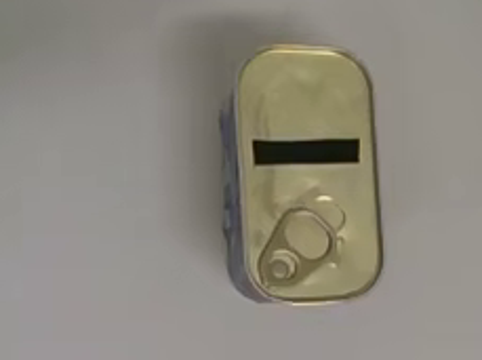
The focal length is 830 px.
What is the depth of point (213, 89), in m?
0.360
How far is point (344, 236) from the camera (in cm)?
32.2
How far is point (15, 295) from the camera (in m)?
0.330
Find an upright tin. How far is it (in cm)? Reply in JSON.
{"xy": [310, 144], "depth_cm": 32.2}
